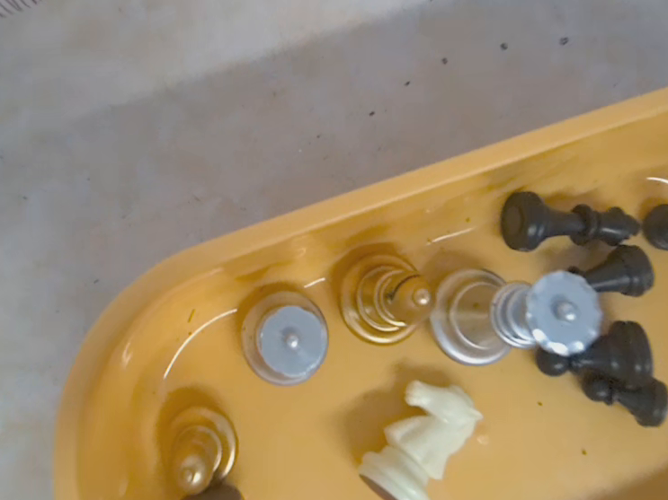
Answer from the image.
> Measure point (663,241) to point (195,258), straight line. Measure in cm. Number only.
16.7
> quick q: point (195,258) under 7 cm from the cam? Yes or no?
no
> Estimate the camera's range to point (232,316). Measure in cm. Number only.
20.3
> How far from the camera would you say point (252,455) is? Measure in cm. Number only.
20.3
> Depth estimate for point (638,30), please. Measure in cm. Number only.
23.7
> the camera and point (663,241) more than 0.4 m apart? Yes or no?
no
